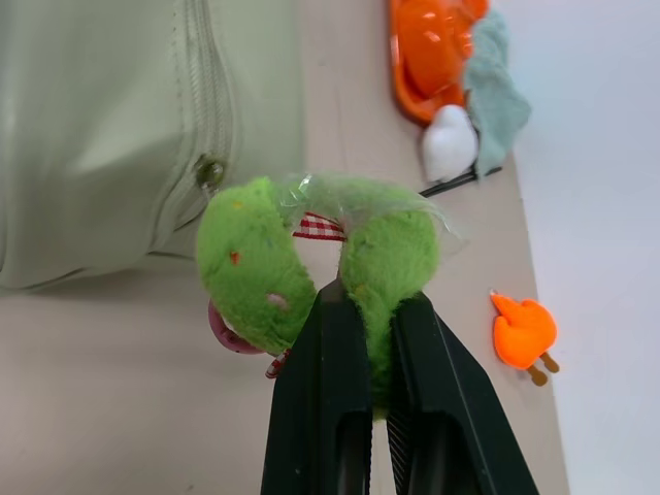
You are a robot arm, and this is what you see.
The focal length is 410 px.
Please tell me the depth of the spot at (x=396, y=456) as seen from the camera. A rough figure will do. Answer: 7 cm
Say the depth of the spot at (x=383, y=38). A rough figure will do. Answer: 44 cm
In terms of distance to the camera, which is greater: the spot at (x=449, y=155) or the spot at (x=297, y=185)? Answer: The spot at (x=449, y=155)
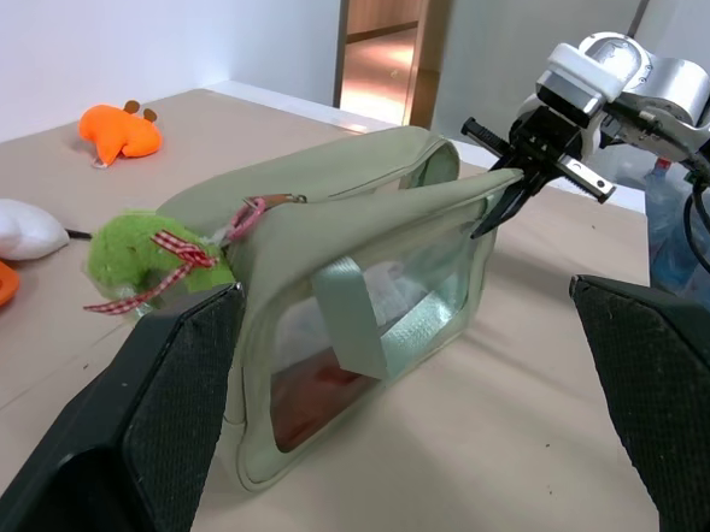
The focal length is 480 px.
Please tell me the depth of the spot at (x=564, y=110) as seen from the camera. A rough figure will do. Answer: 30 cm
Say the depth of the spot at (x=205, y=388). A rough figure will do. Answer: 8 cm
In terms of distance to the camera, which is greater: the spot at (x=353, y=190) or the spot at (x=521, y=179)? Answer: The spot at (x=521, y=179)
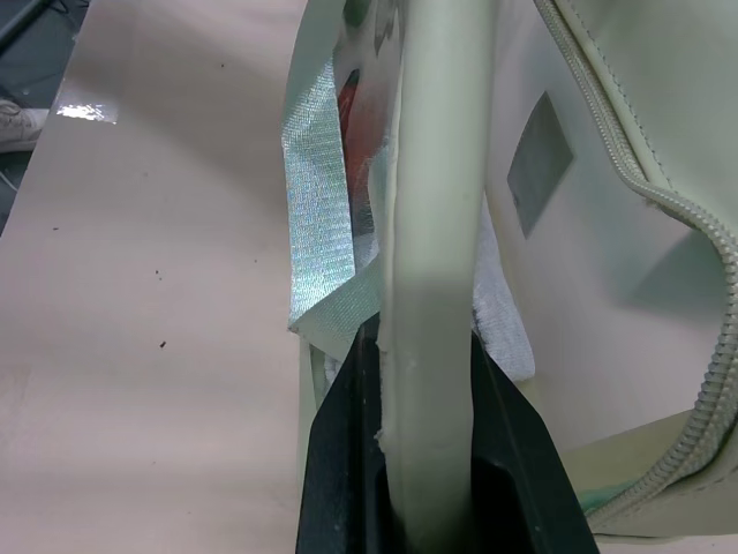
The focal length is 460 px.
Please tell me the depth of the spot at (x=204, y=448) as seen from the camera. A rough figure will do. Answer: 17 cm
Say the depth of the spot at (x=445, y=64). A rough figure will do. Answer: 6 cm
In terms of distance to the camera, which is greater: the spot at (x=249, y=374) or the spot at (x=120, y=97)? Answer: The spot at (x=120, y=97)
